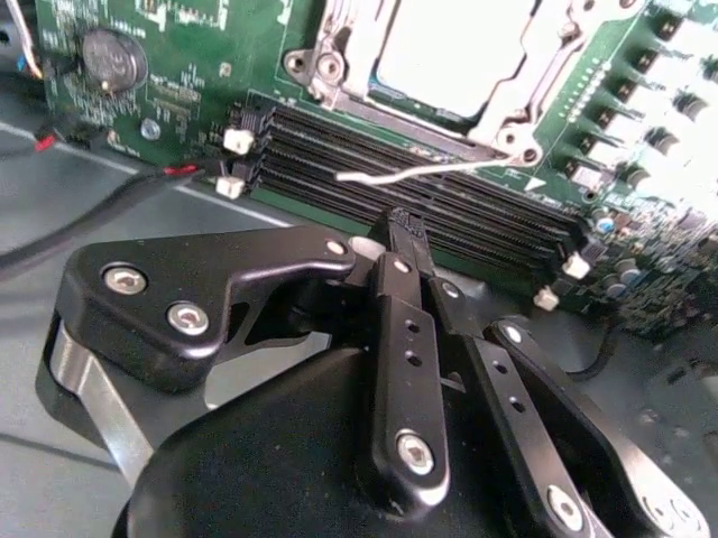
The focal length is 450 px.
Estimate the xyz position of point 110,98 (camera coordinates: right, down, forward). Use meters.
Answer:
(-0.098, -0.067, 0.175)

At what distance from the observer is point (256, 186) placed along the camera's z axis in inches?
7.35

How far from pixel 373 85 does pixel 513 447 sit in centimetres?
12.9

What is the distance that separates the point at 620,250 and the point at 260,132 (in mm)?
160

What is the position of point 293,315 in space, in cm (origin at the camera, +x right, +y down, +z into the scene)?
(-1.6, 1.2, 11.0)

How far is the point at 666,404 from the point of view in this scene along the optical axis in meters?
0.178

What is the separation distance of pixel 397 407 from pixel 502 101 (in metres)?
0.124

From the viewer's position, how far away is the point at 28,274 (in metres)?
0.136

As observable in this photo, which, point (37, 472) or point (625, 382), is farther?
point (625, 382)

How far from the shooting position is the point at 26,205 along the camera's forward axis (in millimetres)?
157

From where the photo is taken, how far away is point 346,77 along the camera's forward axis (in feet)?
0.511

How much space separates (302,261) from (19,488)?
8.1 centimetres

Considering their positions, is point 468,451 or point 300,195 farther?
point 300,195

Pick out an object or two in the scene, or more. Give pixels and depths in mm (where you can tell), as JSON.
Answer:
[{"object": "coin battery", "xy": [113, 58], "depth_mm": 162}, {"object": "cpu cover", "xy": [361, 70], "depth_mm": 153}, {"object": "thin wire locking lever", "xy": [426, 170]}]

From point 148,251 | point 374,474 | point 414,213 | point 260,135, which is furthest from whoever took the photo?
point 414,213

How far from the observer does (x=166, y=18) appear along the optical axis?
0.514 feet

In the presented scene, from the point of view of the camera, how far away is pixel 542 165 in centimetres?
17.3

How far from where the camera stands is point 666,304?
0.208 m
